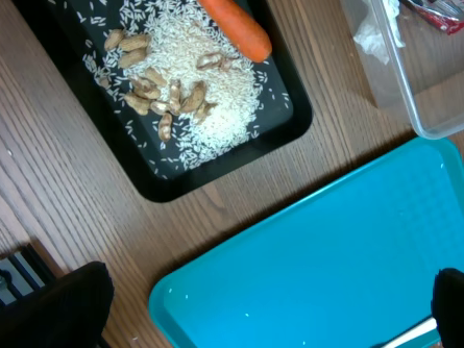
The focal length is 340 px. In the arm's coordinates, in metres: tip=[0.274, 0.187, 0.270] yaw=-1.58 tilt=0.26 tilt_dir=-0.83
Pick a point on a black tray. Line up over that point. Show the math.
Black tray: pixel (164, 181)
Spot straight below the gripper: (222, 123)
Error right in the image ≈ -0.064 m
Error up in the image ≈ -0.062 m
Image right, in the arm's axes = (cos(yaw), sin(yaw)) = (cos(-1.58), sin(-1.58)) = (-0.009, -1.000)
Image up, in the arm's axes = (-sin(yaw), cos(yaw)) = (1.000, -0.009)
Move = error right × image right + error up × image up = -0.064 × (-0.009, -1.000) + (-0.062) × (1.000, -0.009) = (-0.061, 0.065) m
New position = tip + move = (0.274, 0.187) + (-0.061, 0.065) = (0.213, 0.252) m
Length of the move = √((-0.061)² + 0.065²) = 0.089 m
Lined up to begin with (within 0.02 m)? 0.089 ≥ 0.02, so no
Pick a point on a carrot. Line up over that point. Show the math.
Carrot: pixel (241, 28)
Spot straight below the gripper: (222, 123)
Error right in the image ≈ 0.018 m
Error up in the image ≈ 0.090 m
Image right, in the arm's axes = (cos(yaw), sin(yaw)) = (cos(-1.58), sin(-1.58)) = (-0.009, -1.000)
Image up, in the arm's axes = (-sin(yaw), cos(yaw)) = (1.000, -0.009)
Move = error right × image right + error up × image up = 0.018 × (-0.009, -1.000) + 0.090 × (1.000, -0.009) = (0.090, -0.019) m
New position = tip + move = (0.274, 0.187) + (0.090, -0.019) = (0.364, 0.168) m
Length of the move = √(0.090² + (-0.019)²) = 0.092 m
Lined up to begin with (within 0.02 m)? 0.092 ≥ 0.02, so no
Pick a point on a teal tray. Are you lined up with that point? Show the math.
Teal tray: pixel (317, 280)
Spot straight below the gripper: (222, 123)
Error right in the image ≈ 0.112 m
Error up in the image ≈ -0.206 m
Image right, in the arm's axes = (cos(yaw), sin(yaw)) = (cos(-1.58), sin(-1.58)) = (-0.009, -1.000)
Image up, in the arm's axes = (-sin(yaw), cos(yaw)) = (1.000, -0.009)
Move = error right × image right + error up × image up = 0.112 × (-0.009, -1.000) + (-0.206) × (1.000, -0.009) = (-0.207, -0.110) m
New position = tip + move = (0.274, 0.187) + (-0.207, -0.110) = (0.067, 0.077) m
Length of the move = √((-0.207)² + (-0.110)²) = 0.234 m
Lined up (within 0.02 m)? 0.234 ≥ 0.02, so no
